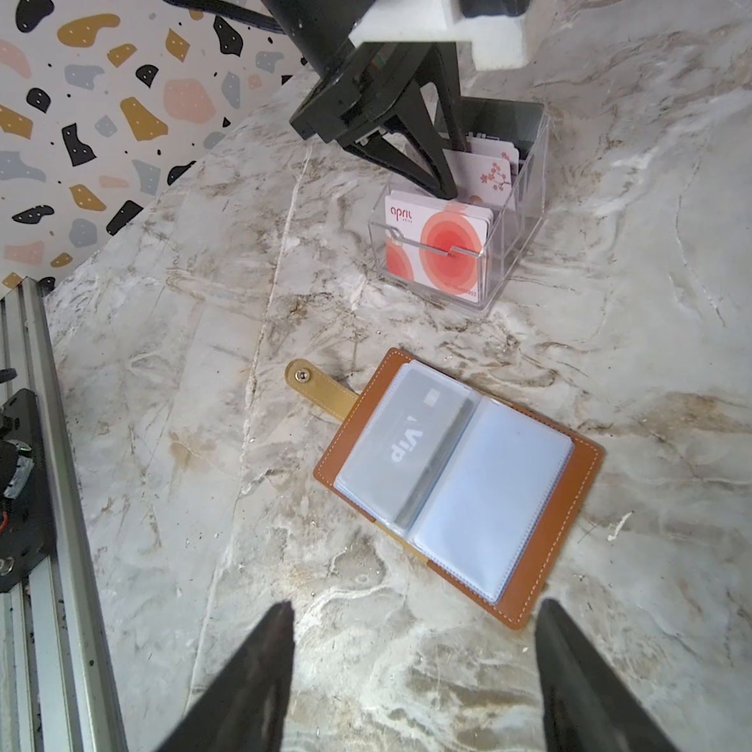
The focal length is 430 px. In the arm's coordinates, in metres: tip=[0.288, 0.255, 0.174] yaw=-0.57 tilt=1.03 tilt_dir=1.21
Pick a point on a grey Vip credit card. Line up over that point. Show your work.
Grey Vip credit card: pixel (408, 445)
Going straight down, the gripper lands at: (507, 637)
Offset right in the picture ≈ -0.049 m
Offset up in the picture ≈ 0.101 m
Picture right, in the arm's axes = (cos(yaw), sin(yaw)) = (cos(-0.57), sin(-0.57)) = (0.842, -0.540)
Picture up, in the arm's axes = (-sin(yaw), cos(yaw)) = (0.540, 0.842)
Move = offset right × picture right + offset up × picture up = -0.049 × (0.842, -0.540) + 0.101 × (0.540, 0.842) = (0.013, 0.112) m
Target = tip + move = (0.288, 0.255) + (0.013, 0.112) = (0.301, 0.367) m
Length of the move = √(0.013² + 0.112²) = 0.113 m
Already lined up (within 0.02 m)? 0.113 ≥ 0.02, so no
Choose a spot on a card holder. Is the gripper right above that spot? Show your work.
Card holder: pixel (456, 486)
Going straight down, the gripper lands at: (507, 637)
Offset right in the picture ≈ -0.019 m
Offset up in the picture ≈ 0.072 m
Picture right, in the arm's axes = (cos(yaw), sin(yaw)) = (cos(-0.57), sin(-0.57)) = (0.842, -0.540)
Picture up, in the arm's axes = (-sin(yaw), cos(yaw)) = (0.540, 0.842)
Move = offset right × picture right + offset up × picture up = -0.019 × (0.842, -0.540) + 0.072 × (0.540, 0.842) = (0.023, 0.071) m
Target = tip + move = (0.288, 0.255) + (0.023, 0.071) = (0.311, 0.326) m
Length of the move = √(0.023² + 0.071²) = 0.075 m
Lined up (within 0.02 m)? 0.075 ≥ 0.02, so no
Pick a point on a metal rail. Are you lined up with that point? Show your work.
Metal rail: pixel (64, 531)
Going straight down, the gripper lands at: (507, 637)
Offset right in the picture ≈ -0.360 m
Offset up in the picture ≈ 0.077 m
Picture right, in the arm's axes = (cos(yaw), sin(yaw)) = (cos(-0.57), sin(-0.57)) = (0.842, -0.540)
Picture up, in the arm's axes = (-sin(yaw), cos(yaw)) = (0.540, 0.842)
Move = offset right × picture right + offset up × picture up = -0.360 × (0.842, -0.540) + 0.077 × (0.540, 0.842) = (-0.262, 0.259) m
Target = tip + move = (0.288, 0.255) + (-0.262, 0.259) = (0.026, 0.514) m
Length of the move = √((-0.262)² + 0.259²) = 0.368 m
Lined up (within 0.02 m)? 0.368 ≥ 0.02, so no
